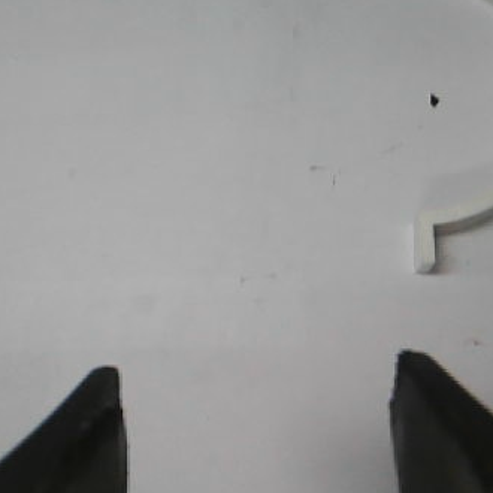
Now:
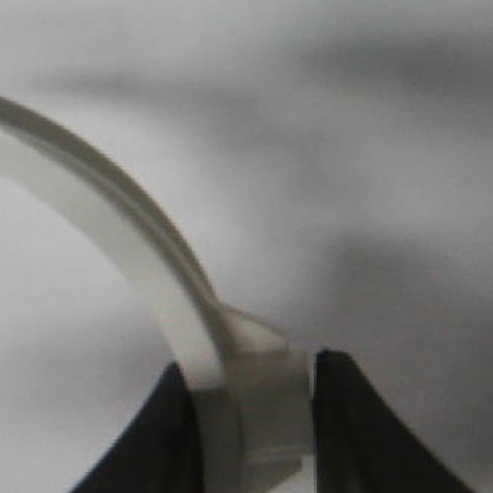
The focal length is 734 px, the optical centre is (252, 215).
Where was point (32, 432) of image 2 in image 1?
out of view
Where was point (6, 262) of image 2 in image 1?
out of view
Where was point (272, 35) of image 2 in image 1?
out of view
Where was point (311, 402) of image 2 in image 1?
on the gripper
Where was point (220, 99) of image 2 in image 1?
out of view
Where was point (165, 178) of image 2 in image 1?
out of view
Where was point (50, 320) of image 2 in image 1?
out of view
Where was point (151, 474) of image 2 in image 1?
on the gripper
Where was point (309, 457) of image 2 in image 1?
on the gripper
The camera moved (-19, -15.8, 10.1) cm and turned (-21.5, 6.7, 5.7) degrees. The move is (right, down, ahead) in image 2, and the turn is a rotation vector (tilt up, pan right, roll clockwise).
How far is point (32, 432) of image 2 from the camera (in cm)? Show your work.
Same point in image 1: out of view, so can't triangulate
Depth by eye ≈ 19.2 cm
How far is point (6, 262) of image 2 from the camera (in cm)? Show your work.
Same point in image 1: out of view, so can't triangulate
Depth by eye ≈ 18.6 cm
